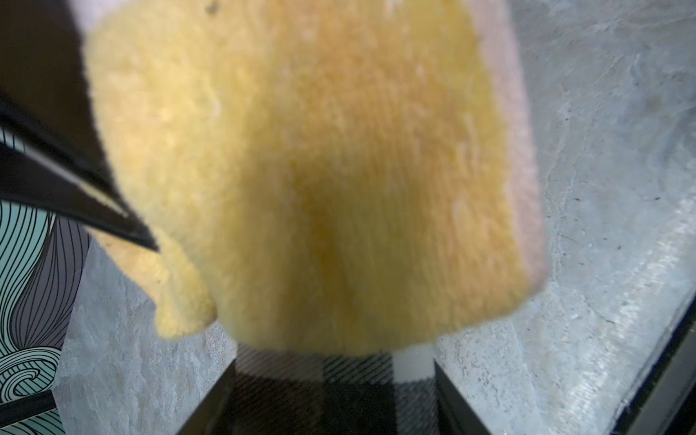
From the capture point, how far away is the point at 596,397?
15.4 centimetres

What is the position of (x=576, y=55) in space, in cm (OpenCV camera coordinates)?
(13.8, -9.2, 17.0)

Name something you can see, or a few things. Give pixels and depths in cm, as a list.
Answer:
- plaid eyeglass case (283, 390): 6.4 cm

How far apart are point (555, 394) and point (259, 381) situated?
18.2 cm

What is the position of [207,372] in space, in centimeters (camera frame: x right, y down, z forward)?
(-16.8, 17.3, 30.5)

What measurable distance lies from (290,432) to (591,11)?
25.3 cm

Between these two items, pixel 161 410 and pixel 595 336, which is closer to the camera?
pixel 595 336

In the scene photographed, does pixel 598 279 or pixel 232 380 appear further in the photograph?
pixel 598 279

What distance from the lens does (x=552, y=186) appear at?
0.169 m

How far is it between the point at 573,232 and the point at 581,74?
0.293 feet

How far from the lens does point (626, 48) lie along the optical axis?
0.160m

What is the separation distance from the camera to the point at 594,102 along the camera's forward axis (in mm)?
164

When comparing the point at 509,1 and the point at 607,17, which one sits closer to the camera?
the point at 607,17

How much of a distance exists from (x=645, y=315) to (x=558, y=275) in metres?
0.038

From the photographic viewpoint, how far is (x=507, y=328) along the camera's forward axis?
17.3 centimetres

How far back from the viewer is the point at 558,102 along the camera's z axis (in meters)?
0.172

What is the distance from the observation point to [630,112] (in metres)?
0.157

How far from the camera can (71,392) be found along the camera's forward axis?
0.501m
